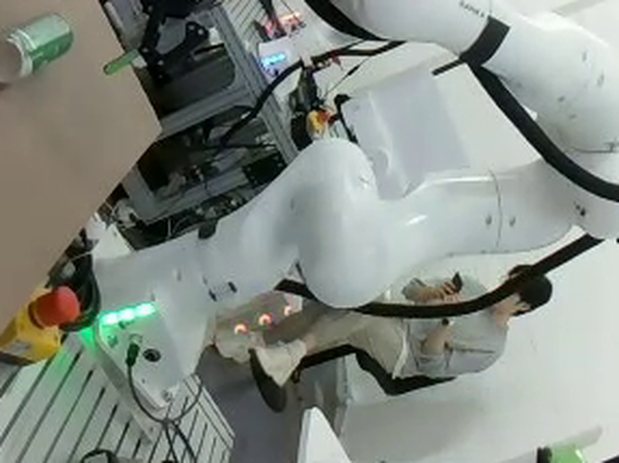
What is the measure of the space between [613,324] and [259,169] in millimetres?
1881

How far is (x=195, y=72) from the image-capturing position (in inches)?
113.98

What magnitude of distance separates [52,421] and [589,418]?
2.766 m

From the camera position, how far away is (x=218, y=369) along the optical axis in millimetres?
3357

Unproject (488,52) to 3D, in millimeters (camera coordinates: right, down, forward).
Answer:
(174, -174, 732)

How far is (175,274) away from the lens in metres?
0.972

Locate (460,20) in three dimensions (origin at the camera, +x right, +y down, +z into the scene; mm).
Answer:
(142, -197, 703)

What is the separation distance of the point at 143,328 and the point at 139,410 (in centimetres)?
11.8

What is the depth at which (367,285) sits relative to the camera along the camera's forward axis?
0.899 metres

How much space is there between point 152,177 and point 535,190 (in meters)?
2.297

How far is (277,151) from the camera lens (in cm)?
273.1

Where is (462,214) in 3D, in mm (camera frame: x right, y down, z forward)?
(179, -20, 899)

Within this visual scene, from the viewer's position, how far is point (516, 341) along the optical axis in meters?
3.805

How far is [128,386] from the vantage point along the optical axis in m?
0.982

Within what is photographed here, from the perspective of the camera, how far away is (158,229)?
299.8 centimetres

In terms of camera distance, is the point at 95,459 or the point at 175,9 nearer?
the point at 175,9

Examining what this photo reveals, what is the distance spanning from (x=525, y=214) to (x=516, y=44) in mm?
234

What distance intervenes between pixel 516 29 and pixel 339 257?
0.323 meters

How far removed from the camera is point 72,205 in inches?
30.82
